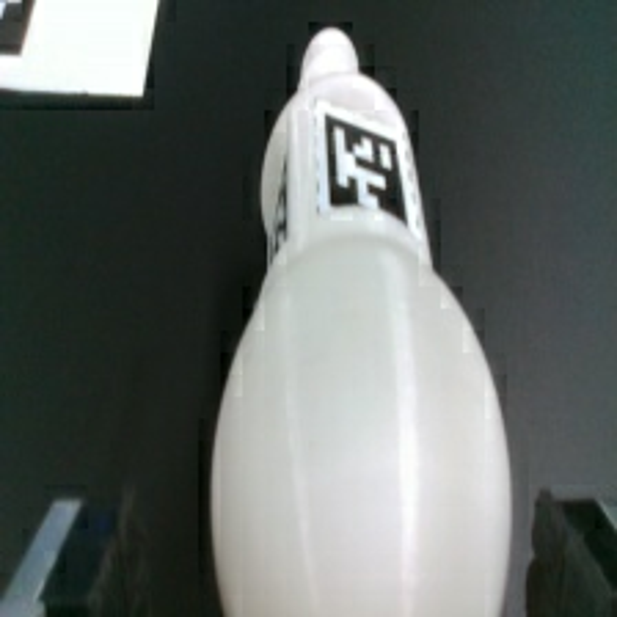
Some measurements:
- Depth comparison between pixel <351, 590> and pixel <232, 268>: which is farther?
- Pixel <232, 268>
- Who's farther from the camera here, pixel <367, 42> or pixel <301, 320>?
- Pixel <367, 42>
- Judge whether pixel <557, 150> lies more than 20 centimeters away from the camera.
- No
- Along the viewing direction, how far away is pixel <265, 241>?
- Roughly 15.0 centimeters
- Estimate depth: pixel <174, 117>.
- Roughly 16.6 centimeters
